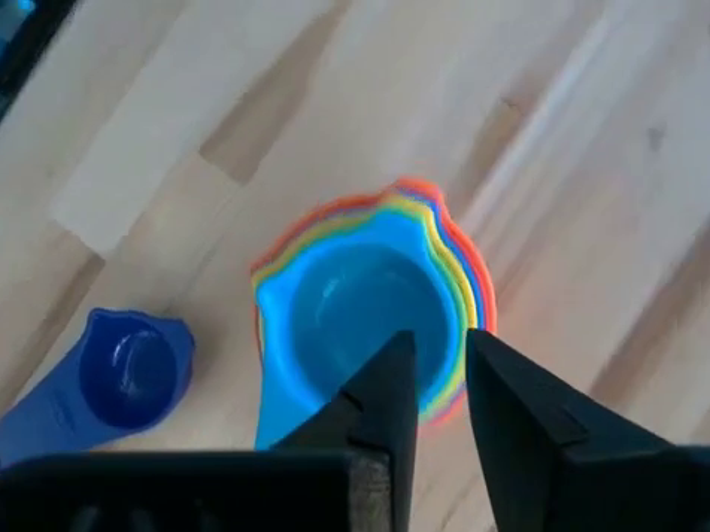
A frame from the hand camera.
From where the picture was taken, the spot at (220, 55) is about twenty-five centimetres away.
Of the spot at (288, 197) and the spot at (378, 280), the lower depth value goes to the spot at (378, 280).
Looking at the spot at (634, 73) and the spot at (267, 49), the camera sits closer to the spot at (634, 73).
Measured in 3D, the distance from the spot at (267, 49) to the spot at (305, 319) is fifteen centimetres.
